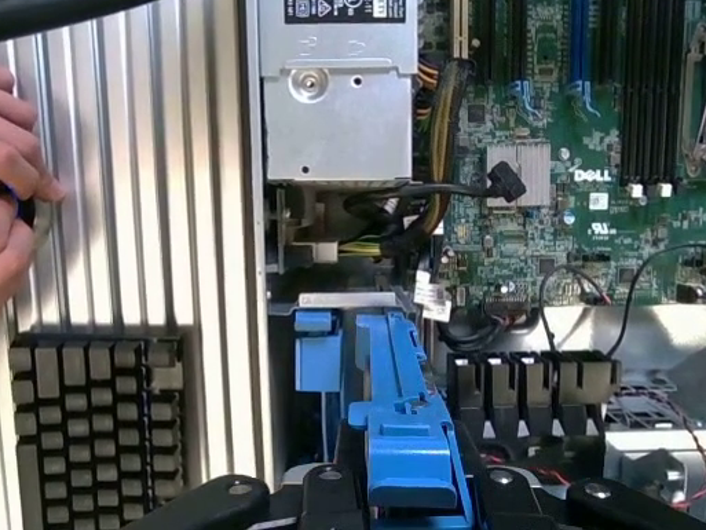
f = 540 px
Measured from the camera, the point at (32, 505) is 39.5 cm away.
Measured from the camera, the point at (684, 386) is 35.0 cm away.
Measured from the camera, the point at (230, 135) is 40.1 cm away.
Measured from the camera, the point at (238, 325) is 41.2 cm away.
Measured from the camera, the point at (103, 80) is 39.9 cm away.
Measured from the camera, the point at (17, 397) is 38.8 cm away.
